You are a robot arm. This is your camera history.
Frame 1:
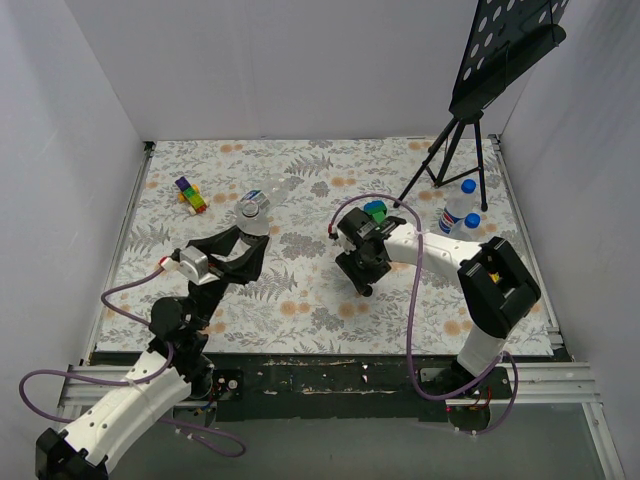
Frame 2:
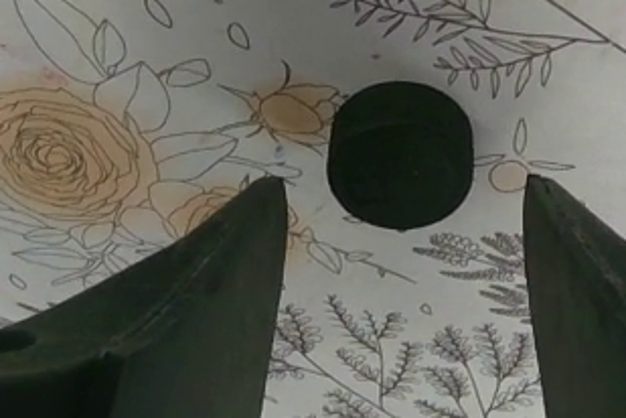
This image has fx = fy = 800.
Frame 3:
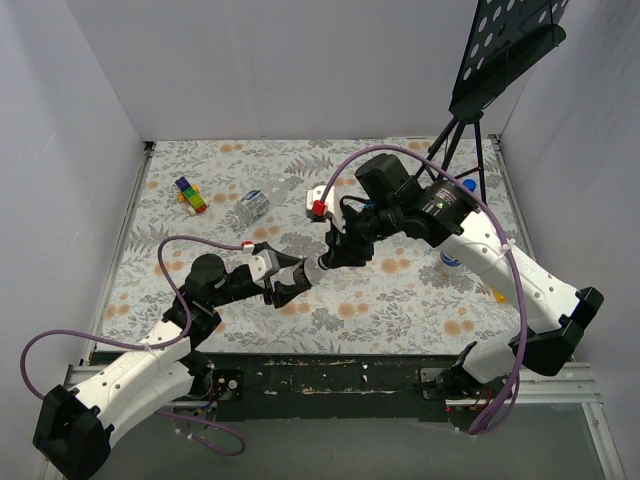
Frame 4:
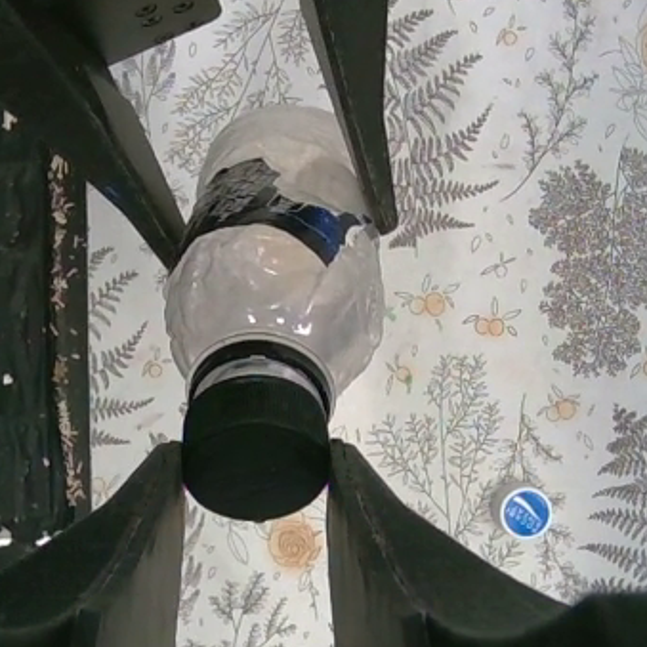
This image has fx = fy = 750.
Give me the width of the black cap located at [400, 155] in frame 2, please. Best guess: 2.8cm.
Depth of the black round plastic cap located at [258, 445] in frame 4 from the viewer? The camera is 13.9cm from the black round plastic cap located at [258, 445] in frame 4.
